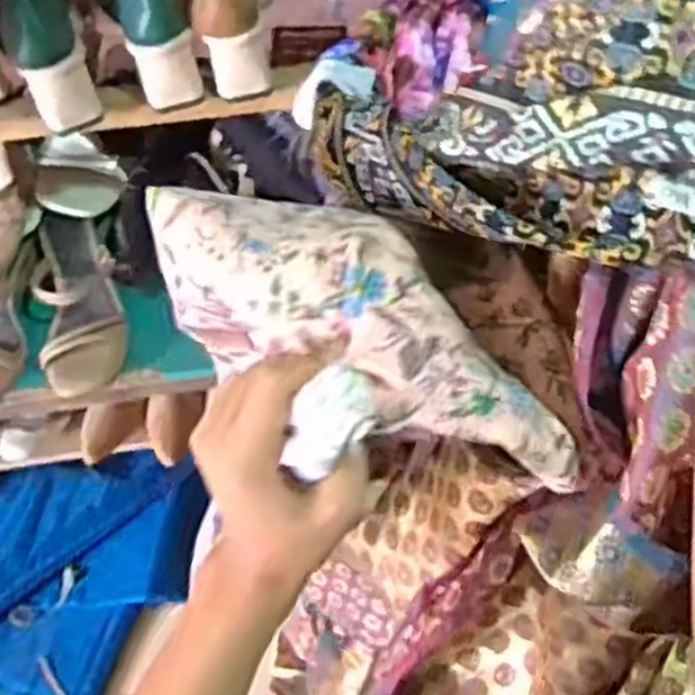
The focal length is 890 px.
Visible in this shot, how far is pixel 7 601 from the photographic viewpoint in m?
1.348

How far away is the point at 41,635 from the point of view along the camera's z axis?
135.6cm

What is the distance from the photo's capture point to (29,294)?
3.081ft

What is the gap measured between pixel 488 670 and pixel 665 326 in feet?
1.024

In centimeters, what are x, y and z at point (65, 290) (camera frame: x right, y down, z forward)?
(-29.0, -6.0, 92.8)

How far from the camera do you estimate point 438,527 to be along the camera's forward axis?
0.530m

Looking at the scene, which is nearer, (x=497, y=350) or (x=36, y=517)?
(x=497, y=350)

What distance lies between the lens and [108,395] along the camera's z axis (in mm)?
916

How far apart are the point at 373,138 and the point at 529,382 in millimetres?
151

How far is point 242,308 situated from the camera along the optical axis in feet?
1.345

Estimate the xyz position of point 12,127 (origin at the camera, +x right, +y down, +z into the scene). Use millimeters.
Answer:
(-310, -206, 831)

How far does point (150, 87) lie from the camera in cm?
75.7

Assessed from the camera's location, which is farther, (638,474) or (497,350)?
(497,350)

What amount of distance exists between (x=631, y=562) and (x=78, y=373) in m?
0.674

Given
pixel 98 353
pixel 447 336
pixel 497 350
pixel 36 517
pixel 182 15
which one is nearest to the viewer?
pixel 447 336

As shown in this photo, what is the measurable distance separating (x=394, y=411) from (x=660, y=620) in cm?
17.3

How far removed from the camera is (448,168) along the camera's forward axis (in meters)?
0.408

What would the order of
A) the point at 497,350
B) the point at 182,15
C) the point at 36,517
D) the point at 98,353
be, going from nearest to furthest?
1. the point at 497,350
2. the point at 182,15
3. the point at 98,353
4. the point at 36,517

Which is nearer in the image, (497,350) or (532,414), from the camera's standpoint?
(532,414)

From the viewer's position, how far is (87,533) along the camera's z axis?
1.384 meters

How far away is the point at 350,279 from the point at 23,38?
18.83 inches

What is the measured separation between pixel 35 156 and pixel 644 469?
2.526 feet

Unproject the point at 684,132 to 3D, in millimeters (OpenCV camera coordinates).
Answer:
(126, -81, 324)
